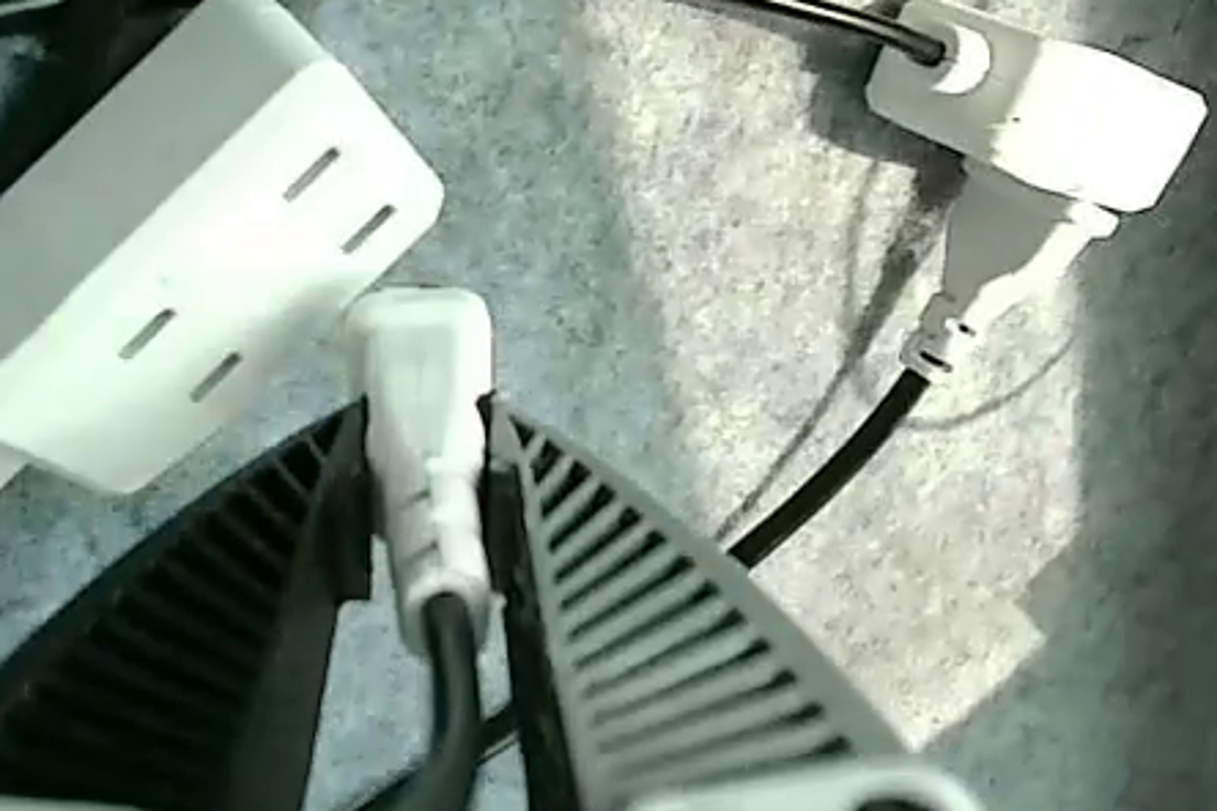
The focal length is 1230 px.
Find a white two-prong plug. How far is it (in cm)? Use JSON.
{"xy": [418, 382], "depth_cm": 12.5}
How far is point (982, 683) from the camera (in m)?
0.31
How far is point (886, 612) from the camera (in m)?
0.27
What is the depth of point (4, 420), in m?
0.12
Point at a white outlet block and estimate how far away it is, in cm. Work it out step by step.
Position in the image: (146, 258)
Edges: (35, 159), (257, 391)
Size in pixels = √((257 - 35)² + (391 - 159)²) = 321 px
Real size ≈ 3.3 cm
Distance = focal length × real size / size in pixels = 1230 × 3.3 / 321 = 12.6 cm
